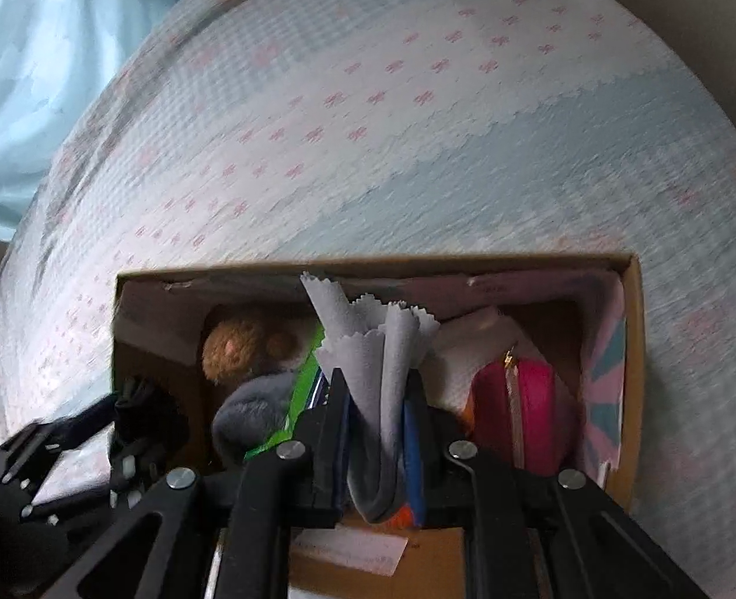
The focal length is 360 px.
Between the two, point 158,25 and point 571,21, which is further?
point 158,25

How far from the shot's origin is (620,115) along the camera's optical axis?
0.609 ft

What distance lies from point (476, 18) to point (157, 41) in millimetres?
476

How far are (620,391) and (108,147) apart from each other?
0.629 meters

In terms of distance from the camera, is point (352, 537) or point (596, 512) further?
point (352, 537)

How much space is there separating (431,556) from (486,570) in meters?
0.143

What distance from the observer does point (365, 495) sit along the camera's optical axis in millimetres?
96

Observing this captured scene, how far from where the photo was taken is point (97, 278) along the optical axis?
0.375 m

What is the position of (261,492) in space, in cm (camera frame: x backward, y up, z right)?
(-6.4, -4.0, -2.2)

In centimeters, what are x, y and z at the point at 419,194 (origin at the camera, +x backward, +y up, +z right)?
(-23.3, 7.1, 3.5)

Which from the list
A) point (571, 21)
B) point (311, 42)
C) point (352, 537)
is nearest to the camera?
point (352, 537)

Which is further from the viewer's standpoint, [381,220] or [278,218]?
[278,218]

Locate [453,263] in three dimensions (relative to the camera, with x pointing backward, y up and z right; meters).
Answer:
(-0.133, 0.013, 0.032)

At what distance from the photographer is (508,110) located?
0.216 meters

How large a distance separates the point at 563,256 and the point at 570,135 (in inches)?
5.72

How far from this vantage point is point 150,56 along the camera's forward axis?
38.0cm

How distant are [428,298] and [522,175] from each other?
11.7 centimetres

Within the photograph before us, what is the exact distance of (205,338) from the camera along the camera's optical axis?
26.7 cm

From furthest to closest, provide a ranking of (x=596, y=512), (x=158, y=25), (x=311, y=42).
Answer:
1. (x=158, y=25)
2. (x=311, y=42)
3. (x=596, y=512)

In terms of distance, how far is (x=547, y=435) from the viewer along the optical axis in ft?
0.439

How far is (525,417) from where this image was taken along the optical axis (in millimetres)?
138

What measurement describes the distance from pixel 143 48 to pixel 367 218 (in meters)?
0.522

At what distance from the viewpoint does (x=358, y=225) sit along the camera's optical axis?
0.247m
